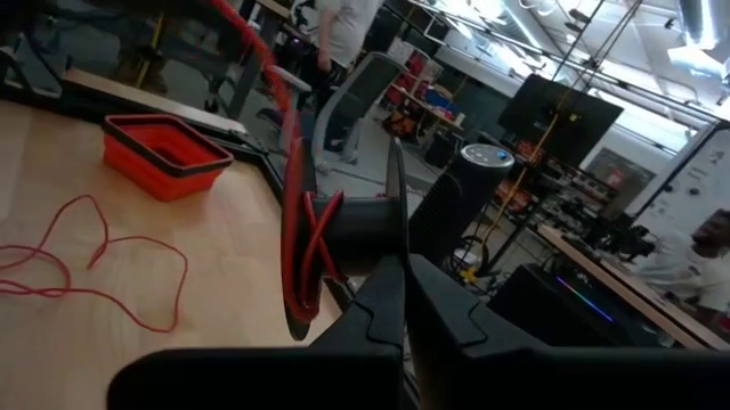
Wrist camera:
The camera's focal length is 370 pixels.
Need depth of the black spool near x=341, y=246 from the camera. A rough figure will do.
116 mm.
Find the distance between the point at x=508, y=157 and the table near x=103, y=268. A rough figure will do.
851 mm.
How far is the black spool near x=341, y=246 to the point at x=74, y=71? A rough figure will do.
686 mm.
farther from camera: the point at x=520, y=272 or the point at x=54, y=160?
The point at x=520, y=272.
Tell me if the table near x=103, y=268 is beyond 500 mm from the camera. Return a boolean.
False
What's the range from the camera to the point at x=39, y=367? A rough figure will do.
229 mm.
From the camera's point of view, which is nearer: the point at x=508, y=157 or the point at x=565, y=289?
The point at x=508, y=157.
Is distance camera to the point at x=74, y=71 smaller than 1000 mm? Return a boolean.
True
